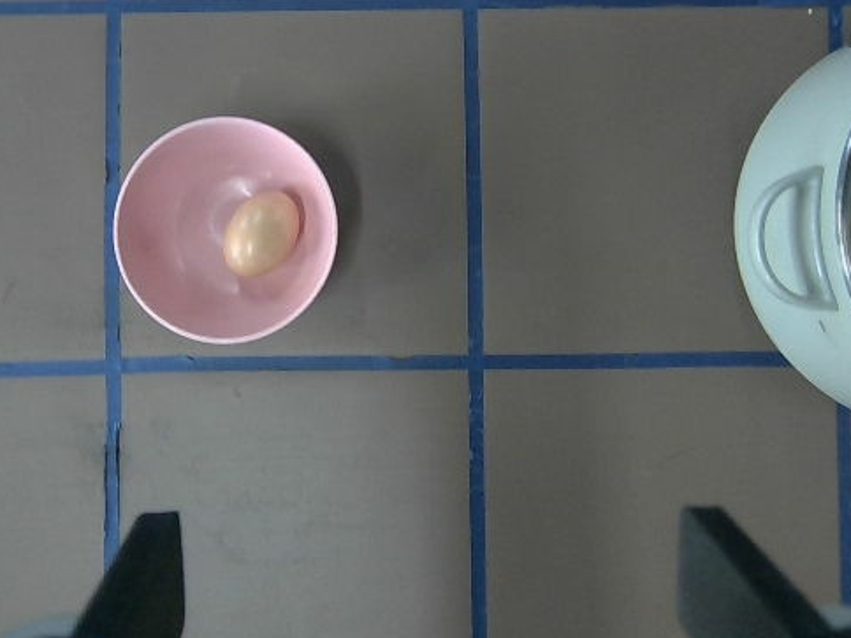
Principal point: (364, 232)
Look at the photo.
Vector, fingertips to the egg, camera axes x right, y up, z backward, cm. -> -7.2, 5.7, -31.3
